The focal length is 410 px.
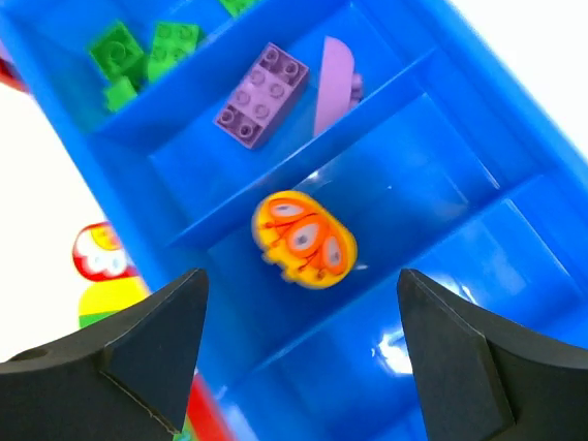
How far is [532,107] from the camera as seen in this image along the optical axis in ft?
0.559

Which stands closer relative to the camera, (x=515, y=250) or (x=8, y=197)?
(x=515, y=250)

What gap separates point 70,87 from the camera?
248 mm

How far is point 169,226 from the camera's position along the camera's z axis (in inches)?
9.71

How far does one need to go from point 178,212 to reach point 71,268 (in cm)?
9.8

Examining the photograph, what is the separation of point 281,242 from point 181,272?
0.186ft

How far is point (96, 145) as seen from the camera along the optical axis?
22.9 centimetres

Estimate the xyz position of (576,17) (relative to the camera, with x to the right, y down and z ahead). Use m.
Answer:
(0.178, -0.129, 0.248)

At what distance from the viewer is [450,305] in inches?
4.09

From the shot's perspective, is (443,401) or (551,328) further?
(551,328)

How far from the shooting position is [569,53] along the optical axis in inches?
9.73

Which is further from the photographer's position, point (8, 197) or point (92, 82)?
point (8, 197)

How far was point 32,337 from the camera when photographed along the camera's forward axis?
305 millimetres

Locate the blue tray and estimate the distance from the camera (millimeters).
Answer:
[436,175], 254 millimeters

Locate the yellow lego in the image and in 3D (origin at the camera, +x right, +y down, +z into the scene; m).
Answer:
(304, 239), at (0.006, 0.010, 0.229)

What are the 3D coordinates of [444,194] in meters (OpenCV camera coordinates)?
(0.095, -0.016, 0.252)

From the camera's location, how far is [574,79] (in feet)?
0.805

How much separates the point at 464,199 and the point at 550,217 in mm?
51

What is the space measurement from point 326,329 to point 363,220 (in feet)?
0.243
